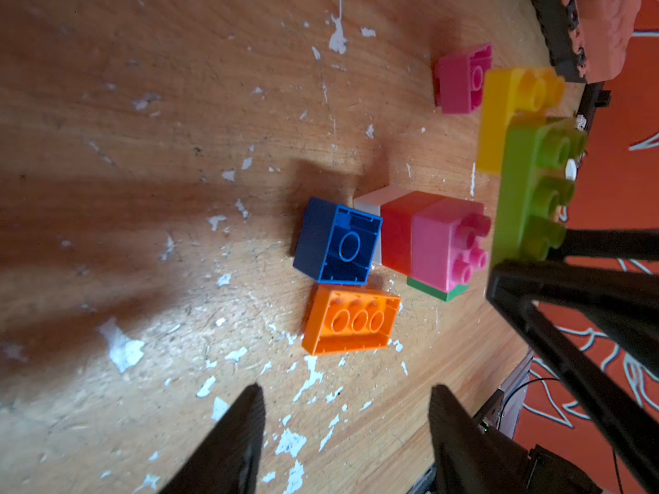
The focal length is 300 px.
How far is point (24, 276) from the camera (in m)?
0.082
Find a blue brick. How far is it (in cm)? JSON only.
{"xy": [338, 235], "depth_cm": 13.3}
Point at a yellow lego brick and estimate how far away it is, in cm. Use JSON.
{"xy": [522, 91], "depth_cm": 11.0}
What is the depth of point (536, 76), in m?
0.109
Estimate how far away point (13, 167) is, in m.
0.076
